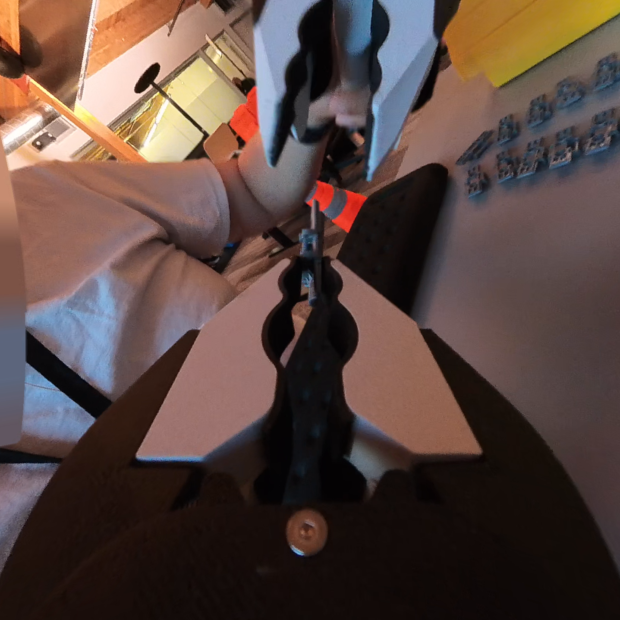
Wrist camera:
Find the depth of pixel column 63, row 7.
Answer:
The depth is 317.4 cm.
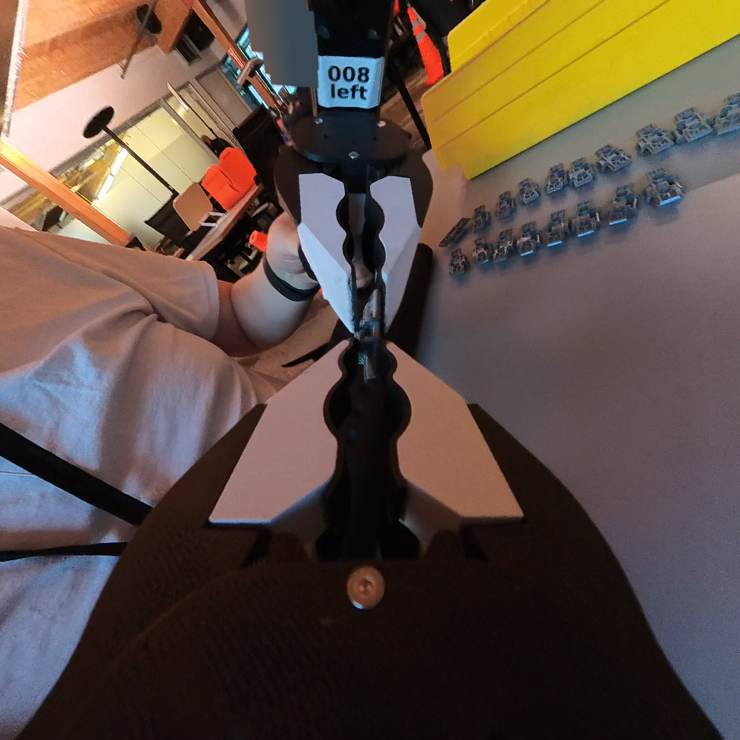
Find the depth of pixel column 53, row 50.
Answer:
The depth is 391.3 cm.
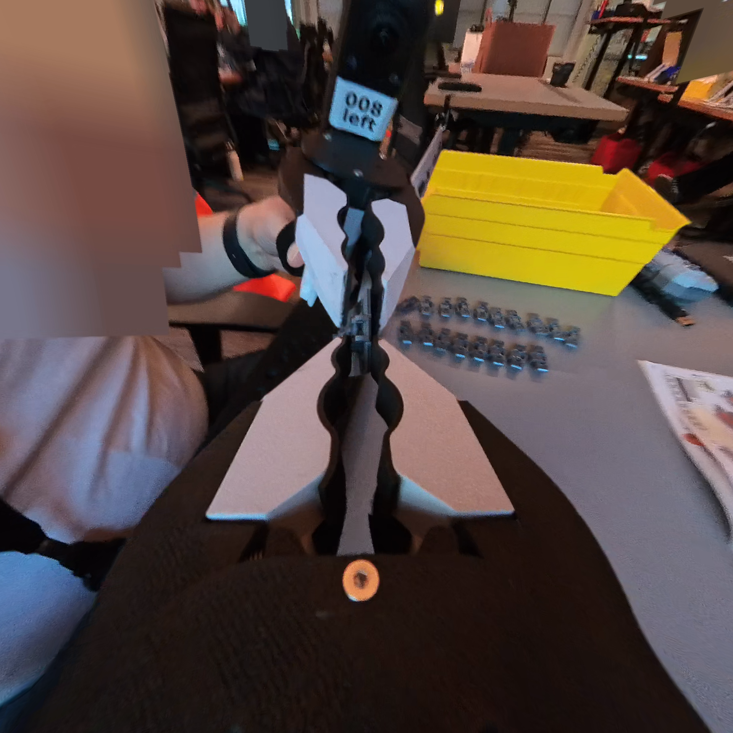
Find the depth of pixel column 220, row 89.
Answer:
The depth is 203.0 cm.
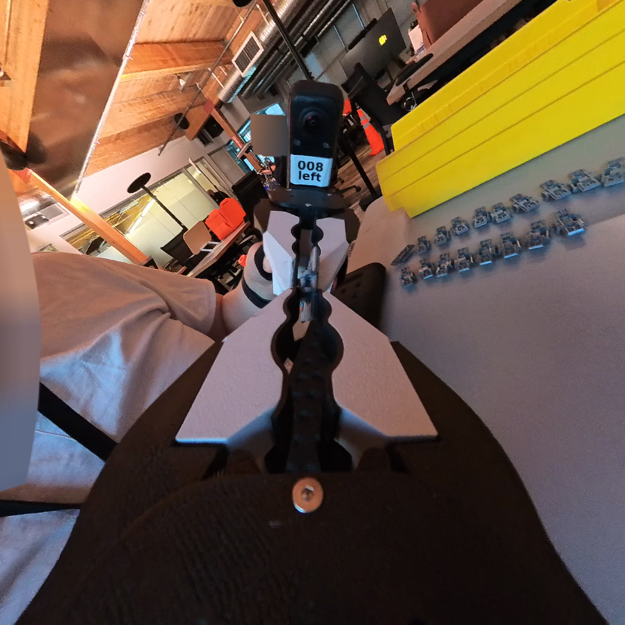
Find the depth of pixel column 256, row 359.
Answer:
The depth is 8.7 cm.
